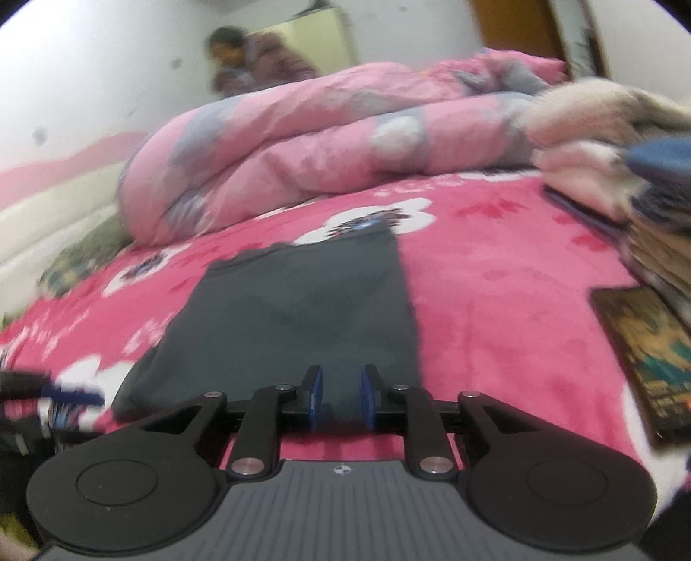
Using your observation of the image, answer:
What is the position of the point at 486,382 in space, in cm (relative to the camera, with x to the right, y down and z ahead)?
(8.5, 5.2, 17.7)

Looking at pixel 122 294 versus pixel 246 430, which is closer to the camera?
pixel 246 430

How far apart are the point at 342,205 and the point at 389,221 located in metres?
0.227

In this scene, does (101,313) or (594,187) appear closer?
(594,187)

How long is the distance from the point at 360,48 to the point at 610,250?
248.8cm

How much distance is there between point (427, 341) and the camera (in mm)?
226

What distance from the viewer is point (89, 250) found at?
2.980 feet

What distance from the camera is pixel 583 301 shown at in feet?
0.693

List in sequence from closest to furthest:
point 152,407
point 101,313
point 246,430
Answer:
point 246,430
point 152,407
point 101,313

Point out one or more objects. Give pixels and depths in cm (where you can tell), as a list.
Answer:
- rolled pink quilt (328, 150): 76.0 cm
- dark box (644, 350)
- person (254, 60): 124.1 cm

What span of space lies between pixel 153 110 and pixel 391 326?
6.850ft

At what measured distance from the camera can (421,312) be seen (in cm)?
26.0

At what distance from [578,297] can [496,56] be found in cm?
93.7

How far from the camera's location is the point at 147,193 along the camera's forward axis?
2.531 feet

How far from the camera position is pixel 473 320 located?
230mm

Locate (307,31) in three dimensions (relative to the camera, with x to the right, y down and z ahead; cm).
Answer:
(-26.2, -184.0, 166.6)

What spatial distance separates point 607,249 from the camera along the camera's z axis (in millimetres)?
270

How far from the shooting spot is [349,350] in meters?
0.195
